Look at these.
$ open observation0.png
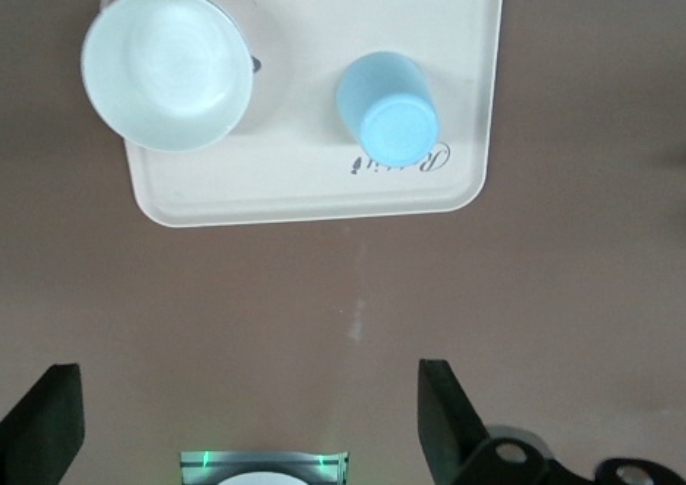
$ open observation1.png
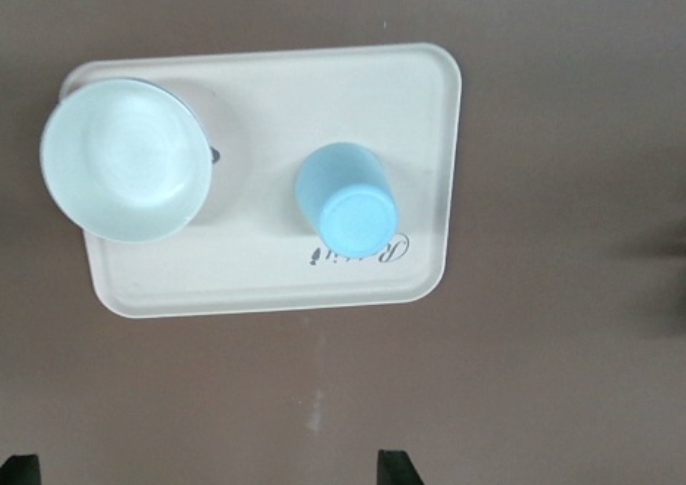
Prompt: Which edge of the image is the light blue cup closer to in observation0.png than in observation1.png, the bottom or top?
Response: top

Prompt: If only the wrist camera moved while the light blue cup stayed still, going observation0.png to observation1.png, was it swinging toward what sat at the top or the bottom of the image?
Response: the top

